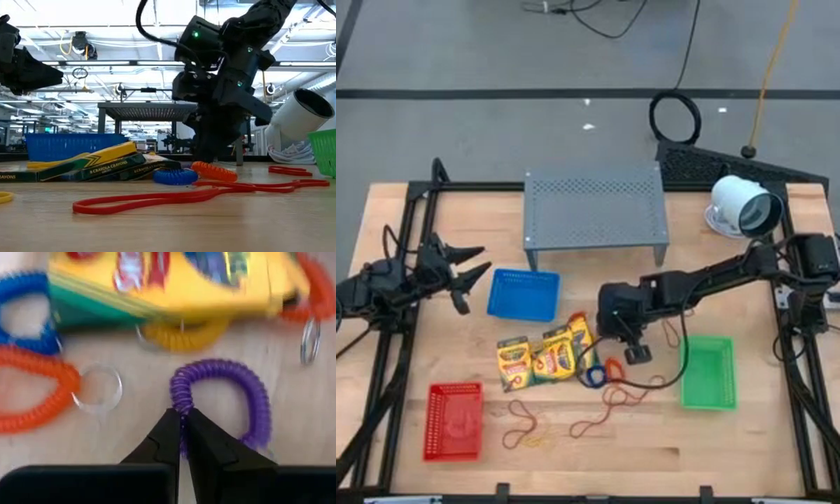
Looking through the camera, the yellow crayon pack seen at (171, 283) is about 9.8 cm away.
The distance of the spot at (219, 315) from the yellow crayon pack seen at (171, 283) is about 2.5 cm.
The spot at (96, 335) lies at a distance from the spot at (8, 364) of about 4.3 cm.
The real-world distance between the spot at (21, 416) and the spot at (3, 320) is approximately 5.4 cm.
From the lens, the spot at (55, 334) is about 11.1 cm away.
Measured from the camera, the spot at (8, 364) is 10.1 cm away.
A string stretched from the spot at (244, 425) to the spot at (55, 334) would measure 10.5 cm.
